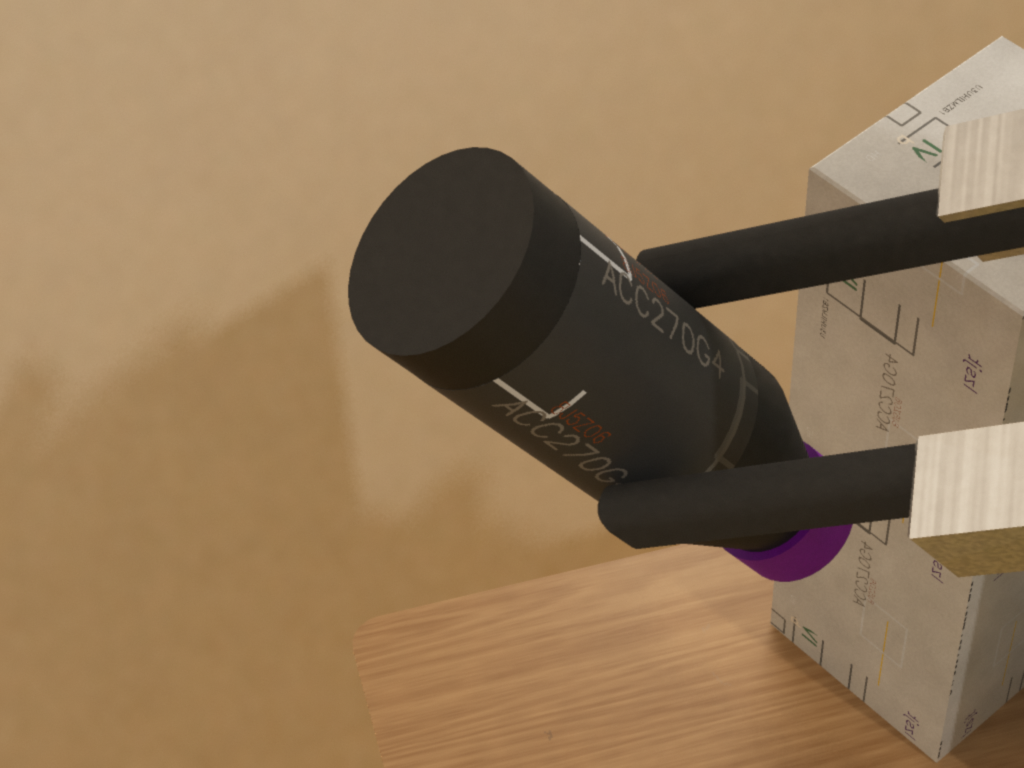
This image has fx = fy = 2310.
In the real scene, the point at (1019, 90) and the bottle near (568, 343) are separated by 0.222 metres, point to point.
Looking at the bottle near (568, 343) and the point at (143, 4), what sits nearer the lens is the bottle near (568, 343).
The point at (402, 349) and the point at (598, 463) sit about 0.053 metres from each other.
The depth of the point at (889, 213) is 0.446 metres.
